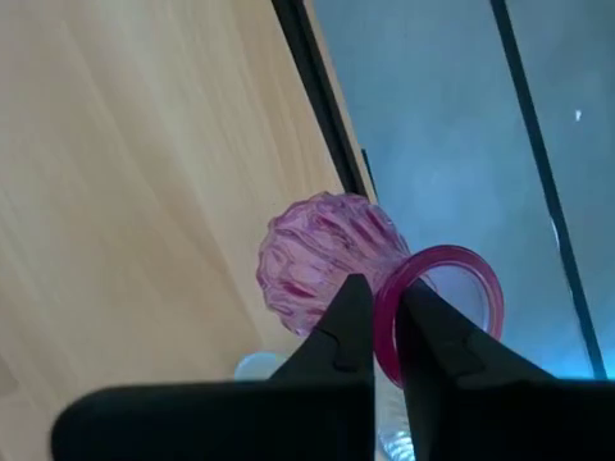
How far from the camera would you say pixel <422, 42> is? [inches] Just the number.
51.3
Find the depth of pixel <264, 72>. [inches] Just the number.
9.7
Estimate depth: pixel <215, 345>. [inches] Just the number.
9.4
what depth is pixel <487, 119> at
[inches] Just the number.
55.0
